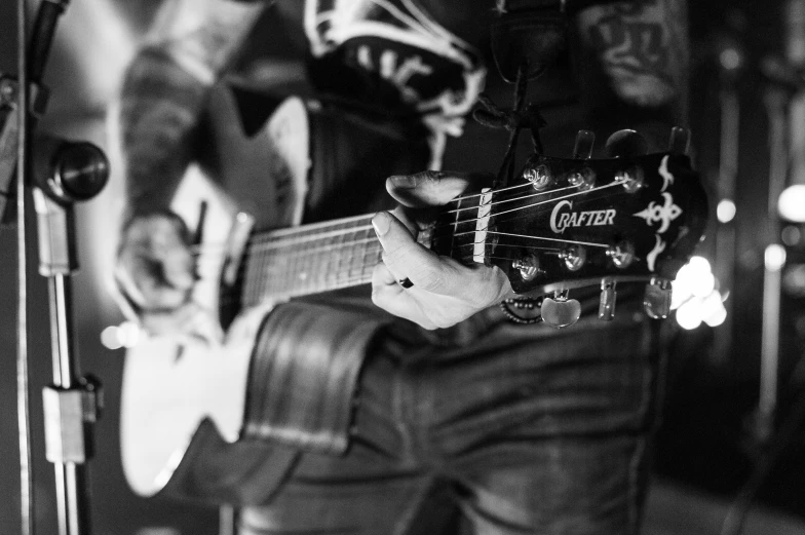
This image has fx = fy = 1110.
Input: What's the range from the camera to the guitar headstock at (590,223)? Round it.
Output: The guitar headstock at (590,223) sits about 0.73m away.
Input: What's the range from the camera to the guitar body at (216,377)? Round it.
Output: The guitar body at (216,377) sits about 1.06m away.
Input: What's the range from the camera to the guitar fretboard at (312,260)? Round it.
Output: The guitar fretboard at (312,260) sits about 0.96m away.
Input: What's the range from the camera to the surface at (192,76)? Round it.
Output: The surface at (192,76) sits about 1.15m away.
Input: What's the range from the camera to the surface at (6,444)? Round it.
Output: The surface at (6,444) sits about 1.23m away.
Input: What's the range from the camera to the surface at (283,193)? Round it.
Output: The surface at (283,193) sits about 1.00m away.
